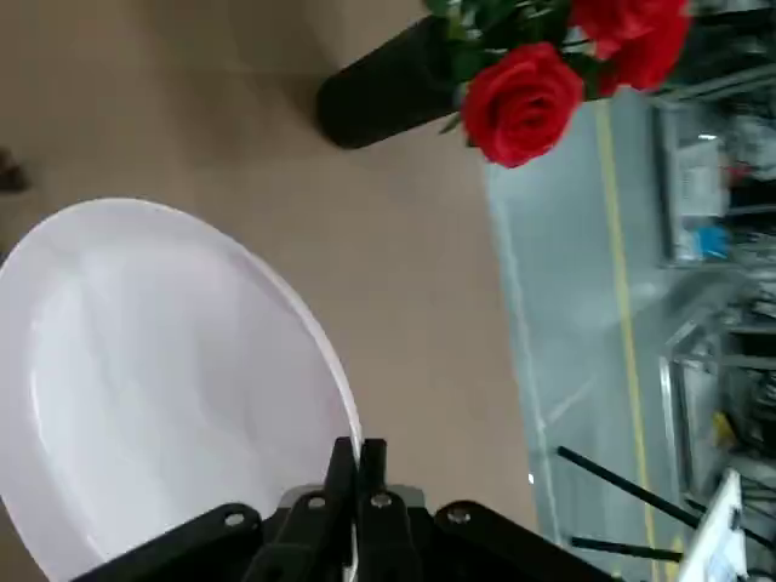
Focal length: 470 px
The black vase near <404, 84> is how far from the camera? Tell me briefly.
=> Looks like 0.475 meters.
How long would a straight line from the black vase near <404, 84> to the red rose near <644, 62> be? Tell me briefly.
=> Looks like 0.217 meters.
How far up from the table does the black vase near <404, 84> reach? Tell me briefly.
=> It's 0.195 meters tall.
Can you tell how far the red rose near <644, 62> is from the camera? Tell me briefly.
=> I'd estimate 0.373 meters.
